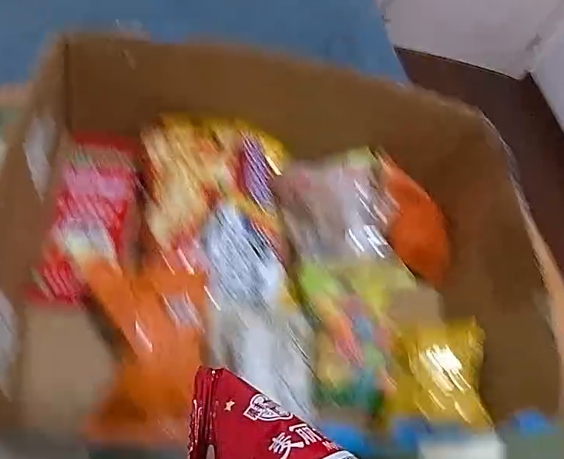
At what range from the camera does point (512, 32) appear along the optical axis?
7.787ft

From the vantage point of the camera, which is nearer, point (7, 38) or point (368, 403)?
point (368, 403)

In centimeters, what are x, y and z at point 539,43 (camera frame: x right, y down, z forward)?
(146.7, -121.3, 243.5)

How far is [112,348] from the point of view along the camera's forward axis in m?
0.374

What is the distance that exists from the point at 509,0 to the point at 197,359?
262.5 cm

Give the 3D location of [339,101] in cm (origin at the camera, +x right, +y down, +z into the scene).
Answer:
(5.3, -12.7, 45.7)

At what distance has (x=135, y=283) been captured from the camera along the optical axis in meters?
0.364

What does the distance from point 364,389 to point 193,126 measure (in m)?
0.295

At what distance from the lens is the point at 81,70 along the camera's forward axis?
1.321 feet

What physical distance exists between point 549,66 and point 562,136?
44.2 centimetres

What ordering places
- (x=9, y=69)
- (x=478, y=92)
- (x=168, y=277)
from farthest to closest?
1. (x=478, y=92)
2. (x=9, y=69)
3. (x=168, y=277)

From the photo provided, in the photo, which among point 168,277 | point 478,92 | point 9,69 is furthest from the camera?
point 478,92

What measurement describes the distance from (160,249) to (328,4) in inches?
50.99

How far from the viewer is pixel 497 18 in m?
2.295

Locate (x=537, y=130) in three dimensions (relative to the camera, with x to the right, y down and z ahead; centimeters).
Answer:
(136.8, -62.1, 235.6)

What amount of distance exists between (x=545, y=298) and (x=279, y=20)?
1.201 metres

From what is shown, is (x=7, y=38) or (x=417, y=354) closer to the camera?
(x=417, y=354)

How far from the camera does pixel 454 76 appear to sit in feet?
7.815

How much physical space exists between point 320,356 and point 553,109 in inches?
106.38

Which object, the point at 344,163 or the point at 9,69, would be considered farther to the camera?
the point at 9,69

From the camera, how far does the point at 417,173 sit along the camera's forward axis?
20.83 inches

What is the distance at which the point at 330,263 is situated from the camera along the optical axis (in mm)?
441

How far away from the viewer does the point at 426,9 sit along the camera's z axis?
2239mm
